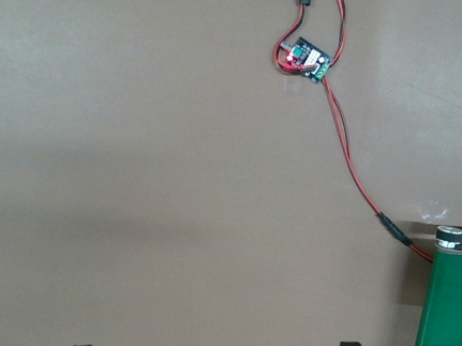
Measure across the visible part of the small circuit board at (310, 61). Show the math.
Actual size ~ 4.9 cm
Opposite edges: (291, 48), (325, 71)
Size in the image = sqrt((325 - 291)**2 + (71 - 48)**2) = 41 px
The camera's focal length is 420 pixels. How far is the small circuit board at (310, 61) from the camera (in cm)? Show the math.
Depth = focal length * actual size / size in the image = 420 * 4.9 / 41 = 50.2 cm
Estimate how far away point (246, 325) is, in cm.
58.1
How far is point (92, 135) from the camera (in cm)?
53.2
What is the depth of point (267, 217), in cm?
55.0
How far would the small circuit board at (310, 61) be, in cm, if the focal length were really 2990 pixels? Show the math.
Depth = focal length * actual size / size in the image = 2990 * 4.9 / 41 = 357.3 cm
